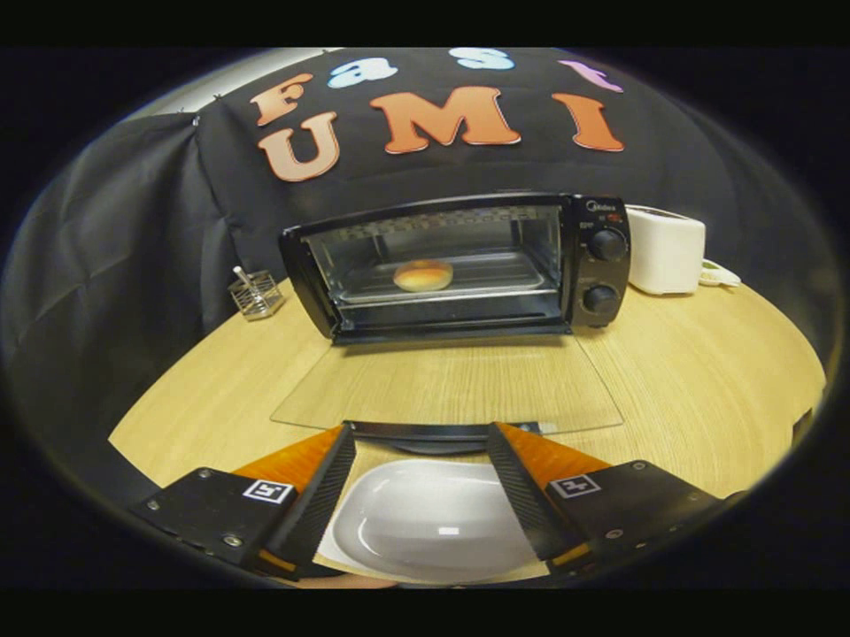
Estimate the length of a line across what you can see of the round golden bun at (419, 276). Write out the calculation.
Real span ≈ 7.3 cm
Edges: (393, 278), (452, 274)
Span in the image = √((452 - 393)² + (278 - 274)²) = 59 px
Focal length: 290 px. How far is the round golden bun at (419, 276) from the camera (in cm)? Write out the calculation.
Depth = focal length × real span / span in the image = 290 × 7.3 / 59 = 35.9 cm
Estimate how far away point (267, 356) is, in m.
0.448
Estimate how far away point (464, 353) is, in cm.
34.9
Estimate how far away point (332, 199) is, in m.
0.812
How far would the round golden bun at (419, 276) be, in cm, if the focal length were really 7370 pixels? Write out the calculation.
Depth = focal length × real span / span in the image = 7370 × 7.3 / 59 = 911.9 cm
